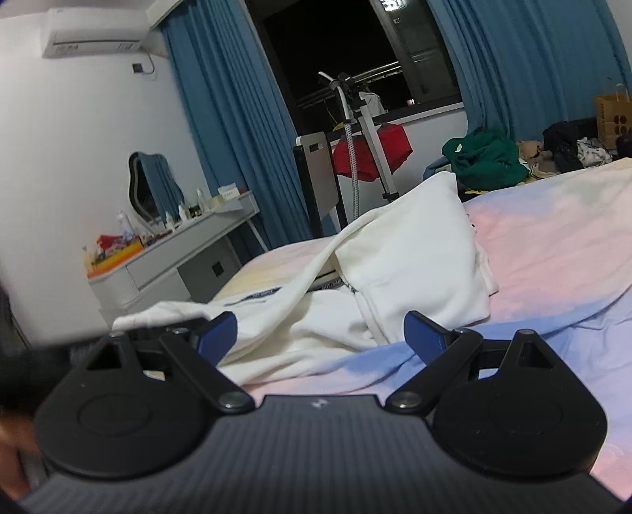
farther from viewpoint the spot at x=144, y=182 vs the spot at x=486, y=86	The spot at x=144, y=182
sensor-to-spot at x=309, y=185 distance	3.8 ft
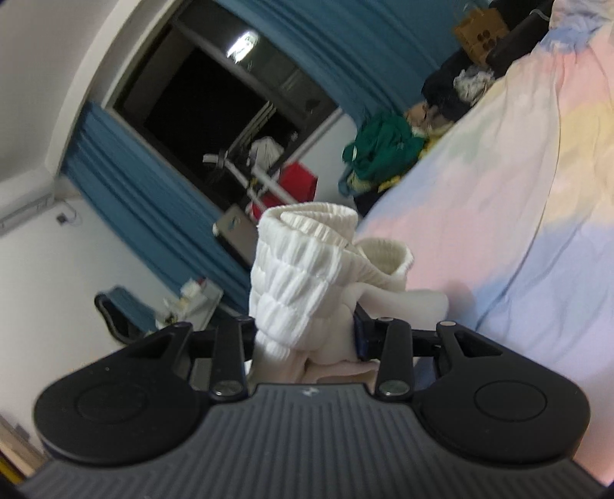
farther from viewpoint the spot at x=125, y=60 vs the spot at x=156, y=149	The spot at x=156, y=149
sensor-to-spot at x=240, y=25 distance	5.2 ft
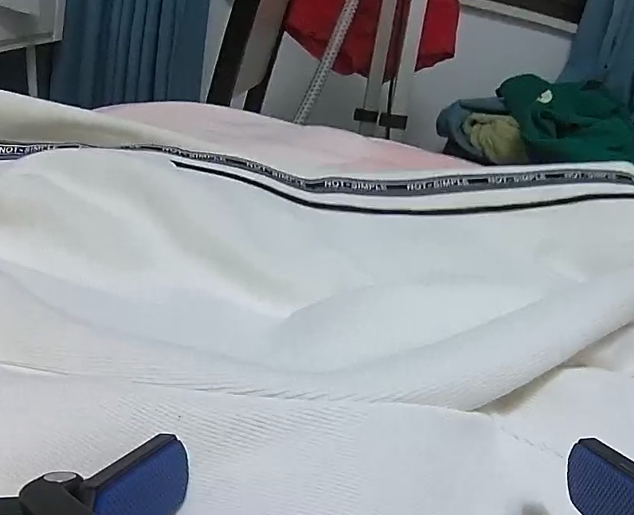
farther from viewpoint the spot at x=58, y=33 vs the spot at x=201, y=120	The spot at x=58, y=33
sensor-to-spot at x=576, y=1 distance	5.6 ft
